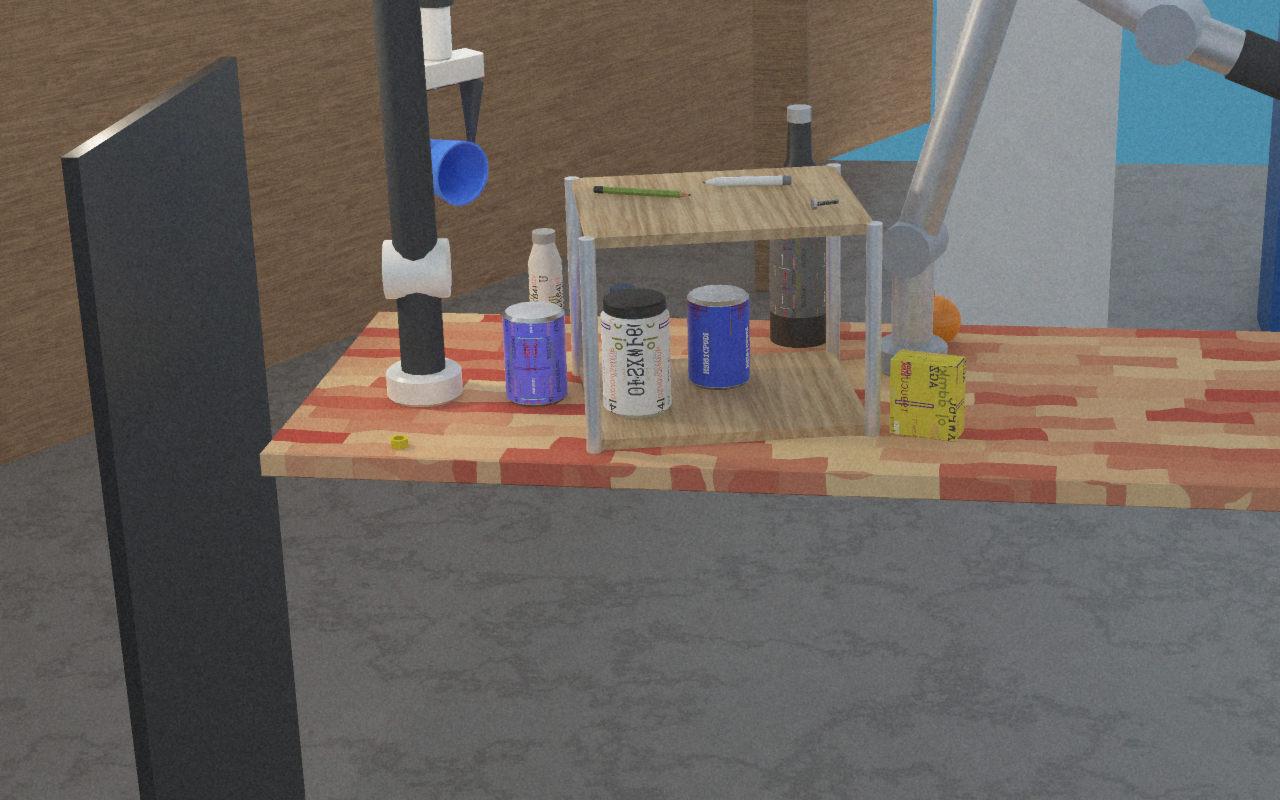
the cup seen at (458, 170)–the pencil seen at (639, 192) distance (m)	0.56
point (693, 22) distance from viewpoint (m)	6.45
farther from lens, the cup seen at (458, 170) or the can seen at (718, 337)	cup
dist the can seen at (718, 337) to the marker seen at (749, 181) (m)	0.19
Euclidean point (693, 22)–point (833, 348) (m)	3.90
